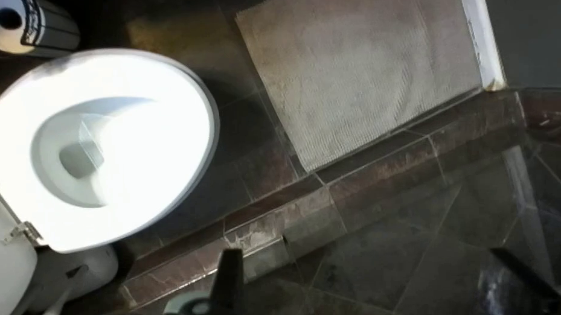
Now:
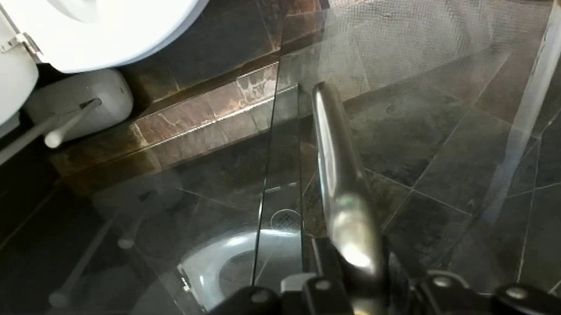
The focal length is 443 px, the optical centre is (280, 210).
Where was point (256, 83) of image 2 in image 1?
[242, 236]
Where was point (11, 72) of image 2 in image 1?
[15, 263]
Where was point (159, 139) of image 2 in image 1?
[149, 298]
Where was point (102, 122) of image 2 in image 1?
[88, 286]
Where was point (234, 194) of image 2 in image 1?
out of view
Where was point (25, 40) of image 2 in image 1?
[25, 228]
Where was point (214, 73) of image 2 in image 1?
[196, 227]
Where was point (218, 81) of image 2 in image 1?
[204, 236]
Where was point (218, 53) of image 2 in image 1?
[199, 208]
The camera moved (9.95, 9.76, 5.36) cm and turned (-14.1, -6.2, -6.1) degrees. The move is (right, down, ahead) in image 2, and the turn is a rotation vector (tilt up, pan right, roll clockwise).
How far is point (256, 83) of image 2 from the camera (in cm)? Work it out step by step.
Match in image 1: (242, 236)
Lens distortion: small
Corrected for the turn = (242, 236) rotated by (14.1, 6.2, 6.1) degrees = (293, 124)
Shift in y = 124 - 83 = 41 px
Pixels from centre = 124 - 210 = -86 px
Depth = (focal length * move down - pixels from centre * move ahead) / shift = (443 * 9.76 - (-86) * 5.36) / 41 = (4323.68 - (-460.96)) / 41 = 4784.64 / 41 = 116.7 cm
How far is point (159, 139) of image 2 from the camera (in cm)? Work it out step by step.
Match in image 1: (149, 298)
Lens distortion: small
Corrected for the turn = (149, 298) rotated by (14.1, 6.2, 6.1) degrees = (199, 176)
Shift in x = 199 - 159 = 40 px
Pixels from centre = 199 - 280 = -81 px
Depth = (focal length * move right - pixels from centre * move ahead) / shift = (443 * 9.95 - (-81) * 5.36) / 40 = (4407.85 - (-434.16)) / 40 = 4842.01 / 40 = 121.1 cm
